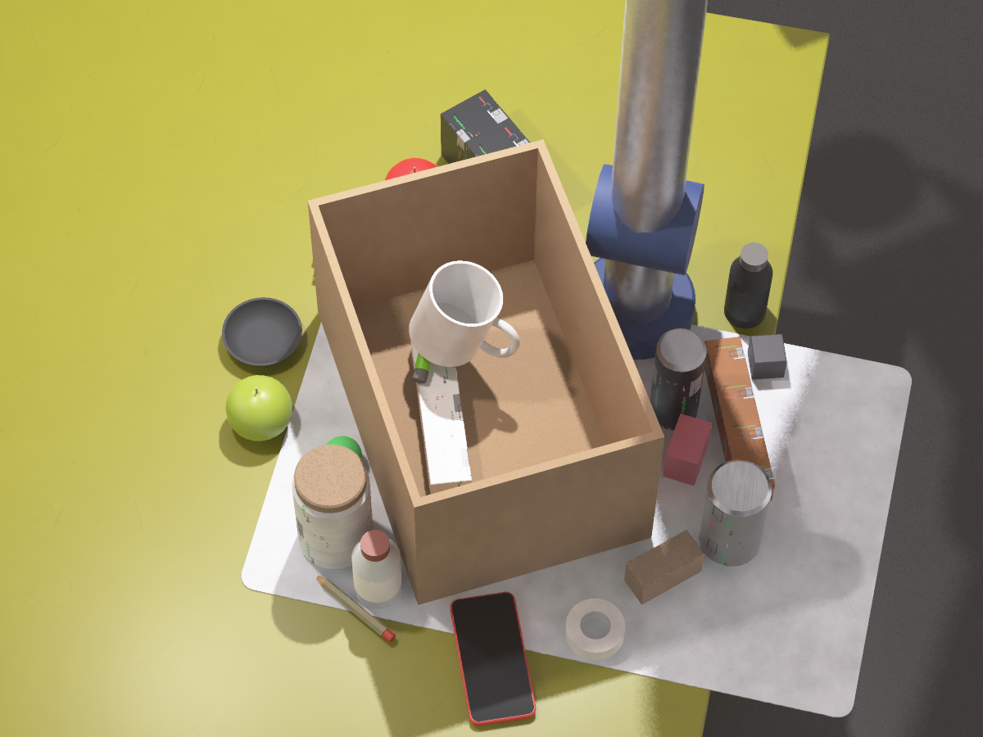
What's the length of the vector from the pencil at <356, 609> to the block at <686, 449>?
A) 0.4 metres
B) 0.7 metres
A)
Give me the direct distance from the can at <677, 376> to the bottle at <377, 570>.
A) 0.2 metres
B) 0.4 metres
B)
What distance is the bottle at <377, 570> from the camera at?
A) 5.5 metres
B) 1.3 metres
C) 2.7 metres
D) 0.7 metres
C)
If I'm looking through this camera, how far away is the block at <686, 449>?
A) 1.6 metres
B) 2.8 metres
B)
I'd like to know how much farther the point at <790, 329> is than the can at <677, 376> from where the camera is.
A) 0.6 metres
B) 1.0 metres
B)
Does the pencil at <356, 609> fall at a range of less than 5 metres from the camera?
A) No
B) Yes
B)
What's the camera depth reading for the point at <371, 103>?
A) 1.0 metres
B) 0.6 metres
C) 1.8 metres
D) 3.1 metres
D)
